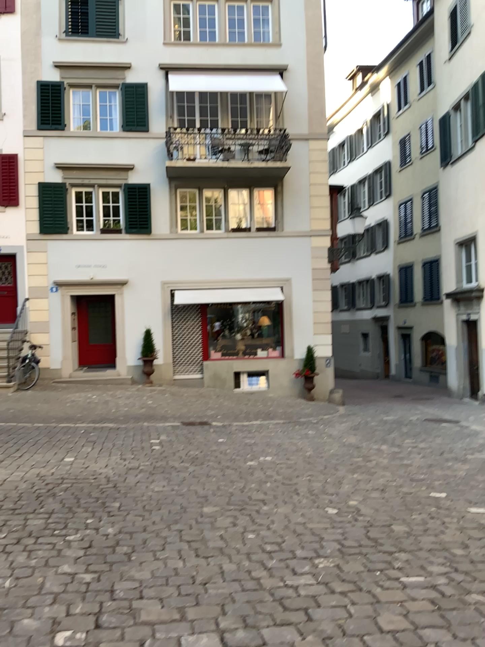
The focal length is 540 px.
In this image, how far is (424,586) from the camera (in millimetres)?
2764

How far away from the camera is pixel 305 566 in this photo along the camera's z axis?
2.98m

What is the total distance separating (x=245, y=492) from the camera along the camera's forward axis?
434cm

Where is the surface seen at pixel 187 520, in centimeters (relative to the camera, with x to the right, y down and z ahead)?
(-37, 140, 369)

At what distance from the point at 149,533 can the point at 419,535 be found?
174 centimetres

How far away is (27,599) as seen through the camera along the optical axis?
260cm

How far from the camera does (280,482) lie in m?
4.62

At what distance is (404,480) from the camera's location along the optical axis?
4.65m

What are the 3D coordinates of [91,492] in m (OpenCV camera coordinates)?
(-1.20, 1.41, 4.30)

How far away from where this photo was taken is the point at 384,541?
132 inches

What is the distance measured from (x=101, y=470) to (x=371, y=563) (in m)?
2.83

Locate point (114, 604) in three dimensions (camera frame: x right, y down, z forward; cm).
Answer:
(-61, 137, 256)

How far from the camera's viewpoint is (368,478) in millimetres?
4738

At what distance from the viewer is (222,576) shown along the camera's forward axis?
2.86 meters
